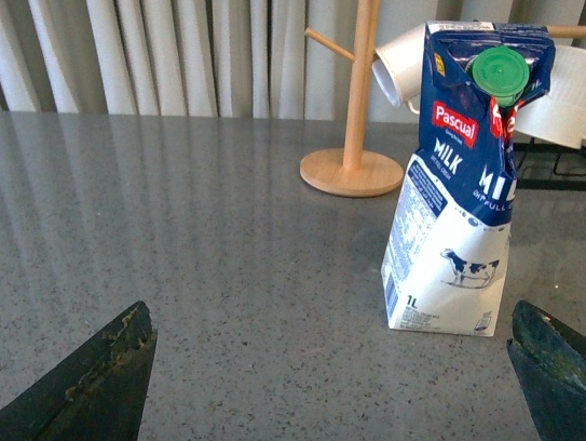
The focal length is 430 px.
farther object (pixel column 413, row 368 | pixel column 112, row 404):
pixel column 413, row 368
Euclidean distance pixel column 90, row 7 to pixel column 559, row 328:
75.1 centimeters
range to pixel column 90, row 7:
64.5 centimeters
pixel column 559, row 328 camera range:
8.7 centimeters
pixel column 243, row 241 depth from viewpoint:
40.4 centimeters
